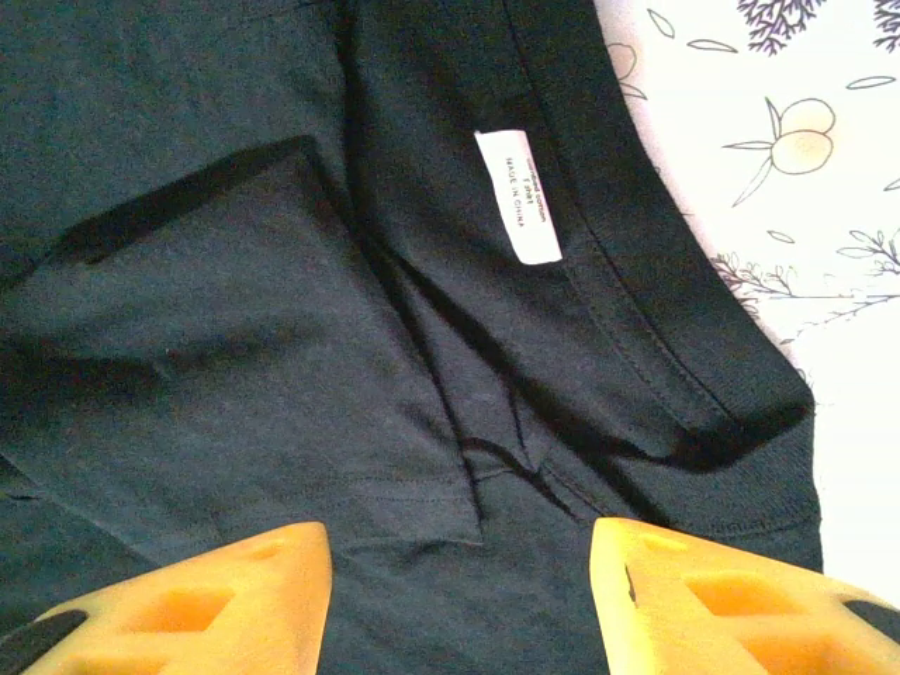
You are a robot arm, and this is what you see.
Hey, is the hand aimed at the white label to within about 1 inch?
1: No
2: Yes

1

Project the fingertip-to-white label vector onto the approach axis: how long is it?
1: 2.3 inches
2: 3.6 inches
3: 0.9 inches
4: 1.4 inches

1

